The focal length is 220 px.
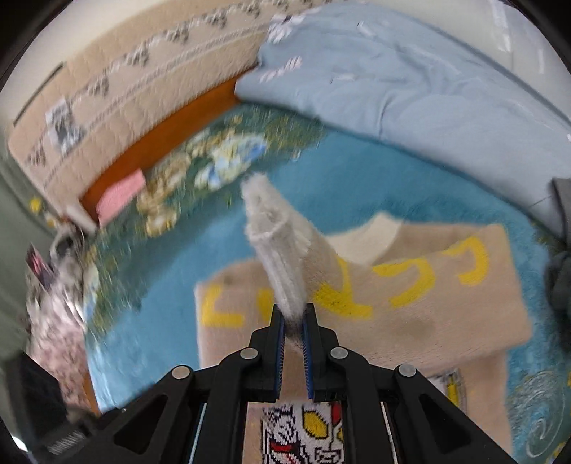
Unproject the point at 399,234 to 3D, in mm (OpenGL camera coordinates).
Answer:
(123, -1, -220)

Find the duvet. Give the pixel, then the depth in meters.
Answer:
[430,88], 0.340 meters

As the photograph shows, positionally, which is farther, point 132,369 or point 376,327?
point 132,369

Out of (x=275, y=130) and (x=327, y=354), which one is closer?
(x=327, y=354)

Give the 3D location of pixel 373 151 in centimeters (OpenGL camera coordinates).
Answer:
(15.3, 14.4, -35.0)

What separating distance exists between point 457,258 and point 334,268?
11.8 centimetres

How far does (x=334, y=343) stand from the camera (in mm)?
83

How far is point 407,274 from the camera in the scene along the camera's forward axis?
0.165 meters

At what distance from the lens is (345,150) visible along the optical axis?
1.228 ft

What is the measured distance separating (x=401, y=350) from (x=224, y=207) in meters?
0.345

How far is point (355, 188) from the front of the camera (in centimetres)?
31.0

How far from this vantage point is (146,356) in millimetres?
242

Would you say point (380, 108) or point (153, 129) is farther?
point (153, 129)

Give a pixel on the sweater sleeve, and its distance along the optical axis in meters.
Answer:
[282,258], 0.113 meters

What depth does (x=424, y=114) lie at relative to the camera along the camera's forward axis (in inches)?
12.03

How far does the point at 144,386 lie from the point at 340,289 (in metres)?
0.304

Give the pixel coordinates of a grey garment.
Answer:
(562, 271)

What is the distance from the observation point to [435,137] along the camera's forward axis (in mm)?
283

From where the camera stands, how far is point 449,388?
0.365ft

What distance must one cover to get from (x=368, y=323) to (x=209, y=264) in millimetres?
241
